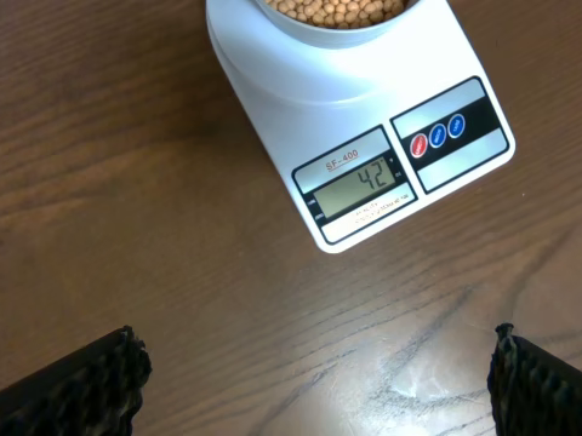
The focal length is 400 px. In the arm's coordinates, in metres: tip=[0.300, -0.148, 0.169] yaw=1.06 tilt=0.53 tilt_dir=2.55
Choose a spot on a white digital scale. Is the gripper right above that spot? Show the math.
White digital scale: pixel (376, 115)
Going straight down, the gripper lands at: (306, 285)
Error right in the image ≈ 0.043 m
Error up in the image ≈ 0.112 m
Image right, in the arm's axes = (cos(yaw), sin(yaw)) = (cos(1.06), sin(1.06)) = (0.489, 0.872)
Image up, in the arm's axes = (-sin(yaw), cos(yaw)) = (-0.872, 0.489)
Move = error right × image right + error up × image up = 0.043 × (0.489, 0.872) + 0.112 × (-0.872, 0.489) = (-0.077, 0.092) m
Target = tip + move = (0.300, -0.148) + (-0.077, 0.092) = (0.223, -0.056) m
Distance to move = √((-0.077)² + 0.092²) = 0.120 m
Lined up (within 0.02 m)? 0.120 ≥ 0.02, so no
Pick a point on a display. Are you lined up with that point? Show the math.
Display: pixel (371, 177)
Going straight down, the gripper lands at: (306, 285)
Error right in the image ≈ 0.040 m
Error up in the image ≈ 0.073 m
Image right, in the arm's axes = (cos(yaw), sin(yaw)) = (cos(1.06), sin(1.06)) = (0.489, 0.872)
Image up, in the arm's axes = (-sin(yaw), cos(yaw)) = (-0.872, 0.489)
Move = error right × image right + error up × image up = 0.040 × (0.489, 0.872) + 0.073 × (-0.872, 0.489) = (-0.044, 0.071) m
Target = tip + move = (0.300, -0.148) + (-0.044, 0.071) = (0.256, -0.077) m
Distance to move = √((-0.044)² + 0.071²) = 0.084 m
Lined up (within 0.02 m)? 0.084 ≥ 0.02, so no
